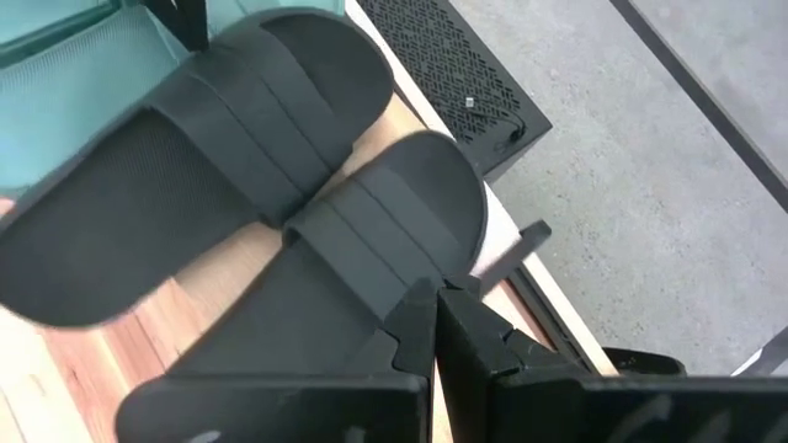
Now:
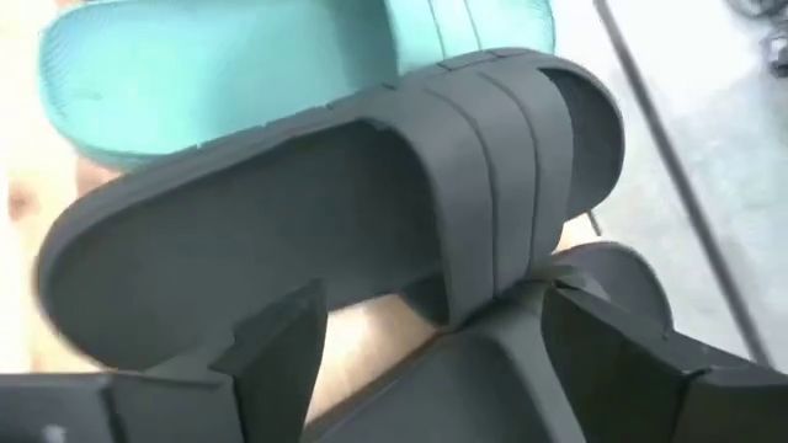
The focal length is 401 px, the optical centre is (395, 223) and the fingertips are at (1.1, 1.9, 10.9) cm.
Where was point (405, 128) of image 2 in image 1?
[164, 109]
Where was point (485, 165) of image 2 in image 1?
[233, 118]
